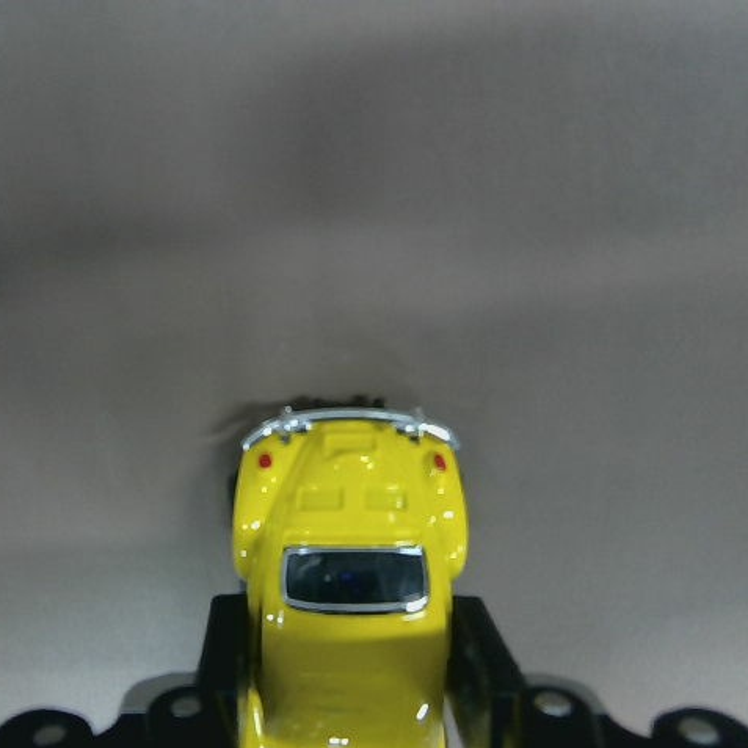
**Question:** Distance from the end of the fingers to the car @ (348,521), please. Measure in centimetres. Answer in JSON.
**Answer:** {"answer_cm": 4.0}

